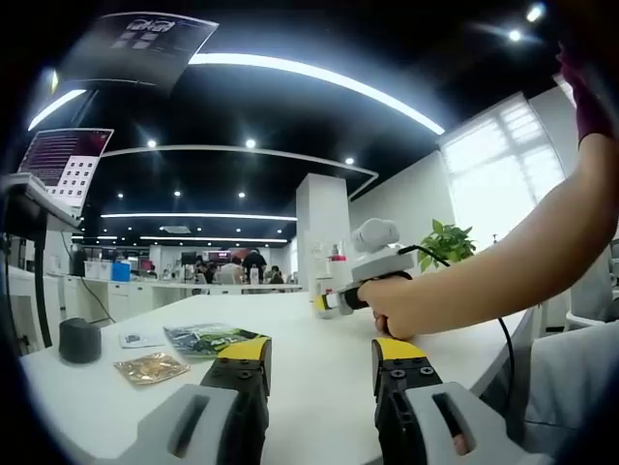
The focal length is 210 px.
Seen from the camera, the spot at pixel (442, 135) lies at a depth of 221 centimeters.
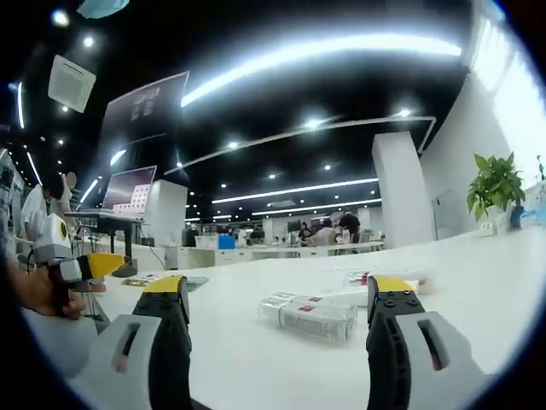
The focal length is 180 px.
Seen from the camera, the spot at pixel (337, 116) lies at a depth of 255 centimeters.
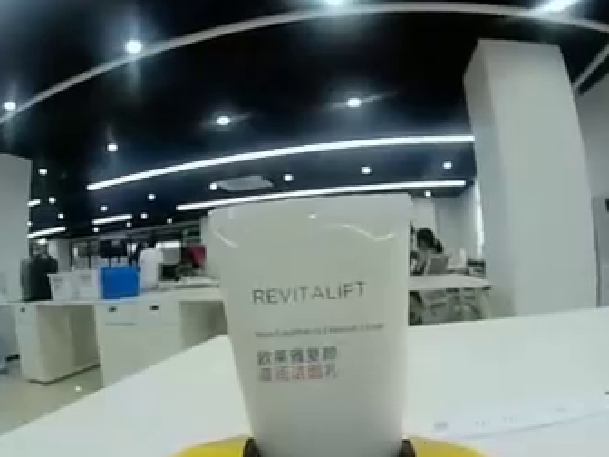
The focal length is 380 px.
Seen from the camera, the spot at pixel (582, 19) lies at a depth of 201 centimeters.
